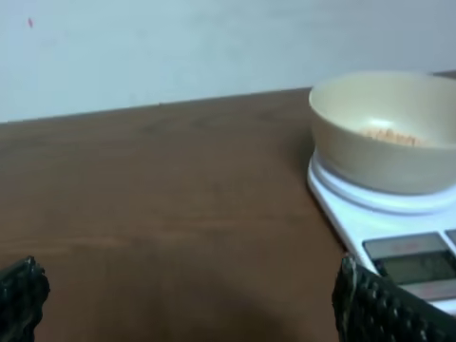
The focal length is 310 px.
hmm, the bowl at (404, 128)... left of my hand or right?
right
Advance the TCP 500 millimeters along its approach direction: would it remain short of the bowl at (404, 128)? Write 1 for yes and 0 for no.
0
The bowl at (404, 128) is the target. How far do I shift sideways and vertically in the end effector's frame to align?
242 millimeters right, 38 millimeters down
